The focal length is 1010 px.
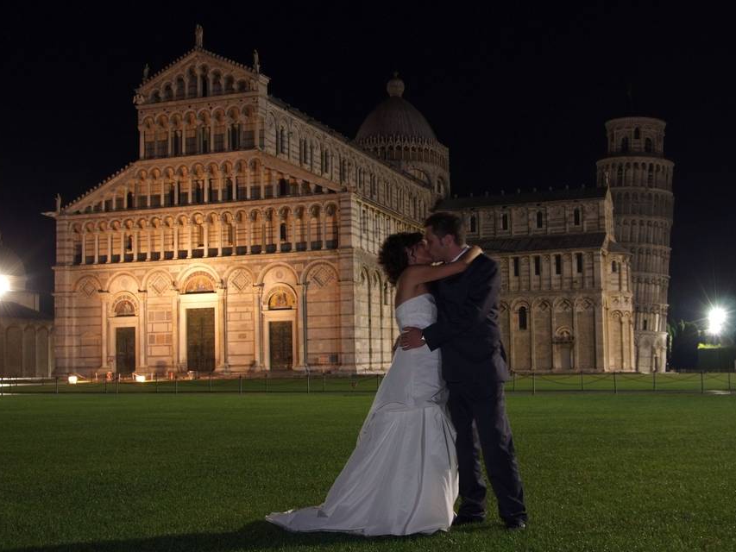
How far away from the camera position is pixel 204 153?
64630 mm

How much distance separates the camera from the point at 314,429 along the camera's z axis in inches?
776

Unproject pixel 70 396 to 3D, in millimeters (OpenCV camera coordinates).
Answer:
(-11794, 4769, 39904)

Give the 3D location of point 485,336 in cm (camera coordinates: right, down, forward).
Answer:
(104, 54, 898)

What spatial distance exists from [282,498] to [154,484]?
196 centimetres

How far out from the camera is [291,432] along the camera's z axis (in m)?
18.8

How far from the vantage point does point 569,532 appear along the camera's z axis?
8384 mm

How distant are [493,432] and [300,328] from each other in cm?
5397

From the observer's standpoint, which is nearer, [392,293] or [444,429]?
[444,429]

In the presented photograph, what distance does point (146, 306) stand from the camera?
6573 cm

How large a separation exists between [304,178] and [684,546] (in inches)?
2212

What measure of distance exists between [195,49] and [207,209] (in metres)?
10.3

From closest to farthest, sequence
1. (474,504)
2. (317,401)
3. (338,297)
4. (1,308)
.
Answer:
(474,504)
(317,401)
(338,297)
(1,308)

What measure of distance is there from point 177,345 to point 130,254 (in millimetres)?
6958

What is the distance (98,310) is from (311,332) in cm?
1514

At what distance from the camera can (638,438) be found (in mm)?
16478

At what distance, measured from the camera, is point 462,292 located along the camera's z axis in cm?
904

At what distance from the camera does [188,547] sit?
8.05 meters

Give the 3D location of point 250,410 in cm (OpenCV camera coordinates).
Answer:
(-312, 360, 2684)

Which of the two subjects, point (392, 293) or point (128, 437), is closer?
point (128, 437)

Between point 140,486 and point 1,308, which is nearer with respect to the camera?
point 140,486

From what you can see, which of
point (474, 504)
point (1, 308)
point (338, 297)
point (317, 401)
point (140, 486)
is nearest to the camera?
point (474, 504)

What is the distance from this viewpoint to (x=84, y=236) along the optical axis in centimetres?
6758
